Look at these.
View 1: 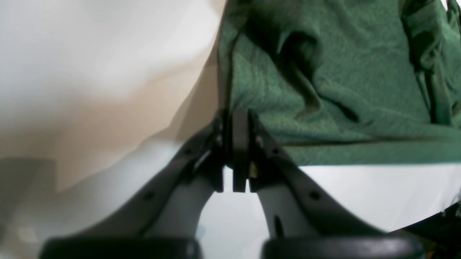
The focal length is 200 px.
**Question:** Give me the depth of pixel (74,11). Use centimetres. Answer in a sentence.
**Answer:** Pixel (74,11) appears at a camera distance of 11.7 cm.

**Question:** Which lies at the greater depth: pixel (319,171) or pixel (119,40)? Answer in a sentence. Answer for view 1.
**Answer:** Between pixel (319,171) and pixel (119,40), the greater distance from the camera belongs to pixel (319,171).

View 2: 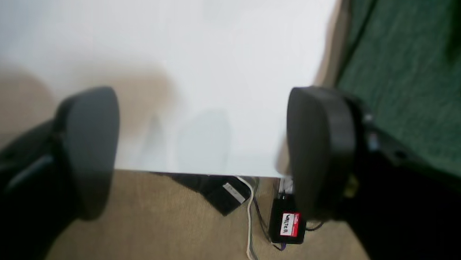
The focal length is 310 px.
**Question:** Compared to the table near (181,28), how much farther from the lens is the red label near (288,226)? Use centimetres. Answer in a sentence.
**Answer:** In this image, the red label near (288,226) is behind the table near (181,28) by roughly 80.4 cm.

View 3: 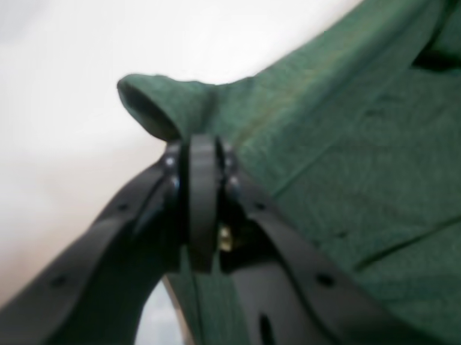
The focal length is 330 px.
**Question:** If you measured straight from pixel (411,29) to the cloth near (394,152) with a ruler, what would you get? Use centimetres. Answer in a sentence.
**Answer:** The distance of pixel (411,29) from the cloth near (394,152) is about 7.9 cm.

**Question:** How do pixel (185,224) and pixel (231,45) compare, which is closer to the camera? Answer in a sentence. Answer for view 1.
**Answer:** Of pixel (185,224) and pixel (231,45), nearest the camera position is pixel (185,224).

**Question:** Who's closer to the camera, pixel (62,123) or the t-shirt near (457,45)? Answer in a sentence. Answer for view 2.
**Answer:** Comparing pixel (62,123) and the t-shirt near (457,45), the smaller distance from the camera belongs to pixel (62,123).

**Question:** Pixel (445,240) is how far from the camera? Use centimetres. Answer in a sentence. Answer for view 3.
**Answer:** The z-distance from the camera to pixel (445,240) is 20.2 cm.

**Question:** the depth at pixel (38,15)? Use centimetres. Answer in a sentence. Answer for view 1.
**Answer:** Pixel (38,15) sits 11.0 cm from the camera.

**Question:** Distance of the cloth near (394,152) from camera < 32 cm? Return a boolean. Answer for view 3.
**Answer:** True

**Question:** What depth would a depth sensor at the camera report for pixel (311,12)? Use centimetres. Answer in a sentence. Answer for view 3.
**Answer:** The camera is separated from pixel (311,12) by 22.9 cm.

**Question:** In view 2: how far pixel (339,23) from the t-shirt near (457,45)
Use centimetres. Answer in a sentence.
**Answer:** A string stretched from pixel (339,23) to the t-shirt near (457,45) would measure 6.4 cm.

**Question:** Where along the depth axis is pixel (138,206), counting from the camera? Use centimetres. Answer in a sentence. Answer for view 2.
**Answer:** Pixel (138,206) sits 100.3 cm from the camera.

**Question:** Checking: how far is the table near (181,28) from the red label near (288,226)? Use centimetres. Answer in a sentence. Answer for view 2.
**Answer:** The table near (181,28) and the red label near (288,226) are 89.4 cm apart.

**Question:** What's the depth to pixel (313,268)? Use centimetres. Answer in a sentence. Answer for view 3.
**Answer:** Pixel (313,268) appears at a camera distance of 6.6 cm.

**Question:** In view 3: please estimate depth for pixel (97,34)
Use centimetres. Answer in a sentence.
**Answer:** The camera's distance to pixel (97,34) comes out to 22.7 cm.

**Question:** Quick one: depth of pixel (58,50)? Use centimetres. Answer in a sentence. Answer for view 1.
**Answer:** The distance from the camera to pixel (58,50) is 11.5 cm.

